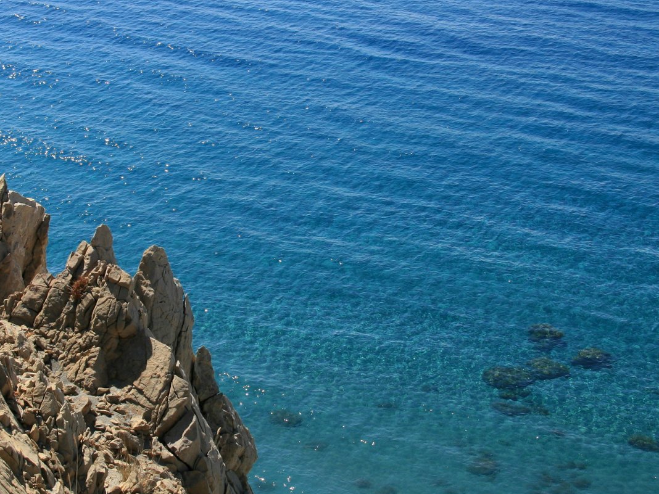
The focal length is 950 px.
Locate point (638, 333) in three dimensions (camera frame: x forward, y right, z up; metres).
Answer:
(58.52, 18.18, -5.07)

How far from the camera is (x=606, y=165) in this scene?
74.2 m

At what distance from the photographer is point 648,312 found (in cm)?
6020

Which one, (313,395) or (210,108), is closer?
(313,395)

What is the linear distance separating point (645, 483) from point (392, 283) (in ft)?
63.1

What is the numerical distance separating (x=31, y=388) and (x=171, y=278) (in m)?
8.51

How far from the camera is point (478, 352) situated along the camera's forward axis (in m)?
56.2

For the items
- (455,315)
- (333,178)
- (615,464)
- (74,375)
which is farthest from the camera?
(333,178)

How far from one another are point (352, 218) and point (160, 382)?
39651 millimetres

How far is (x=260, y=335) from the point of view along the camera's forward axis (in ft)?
182

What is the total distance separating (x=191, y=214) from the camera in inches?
2540

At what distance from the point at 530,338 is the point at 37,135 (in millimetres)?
38751

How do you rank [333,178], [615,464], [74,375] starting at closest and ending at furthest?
[74,375]
[615,464]
[333,178]

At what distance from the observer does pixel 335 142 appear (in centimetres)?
7488

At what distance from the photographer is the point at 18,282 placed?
30.9 metres

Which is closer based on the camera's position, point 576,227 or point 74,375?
point 74,375

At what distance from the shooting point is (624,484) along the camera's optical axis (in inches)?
1898

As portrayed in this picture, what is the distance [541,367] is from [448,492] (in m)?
12.3

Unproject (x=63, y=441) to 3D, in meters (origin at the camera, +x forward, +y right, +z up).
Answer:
(24.40, -6.92, -5.08)

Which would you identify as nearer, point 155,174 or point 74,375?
point 74,375

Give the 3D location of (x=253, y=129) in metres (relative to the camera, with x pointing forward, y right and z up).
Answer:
(75.48, -6.09, 9.44)

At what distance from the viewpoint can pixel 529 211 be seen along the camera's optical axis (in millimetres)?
68438

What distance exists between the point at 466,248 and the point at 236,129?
21717mm
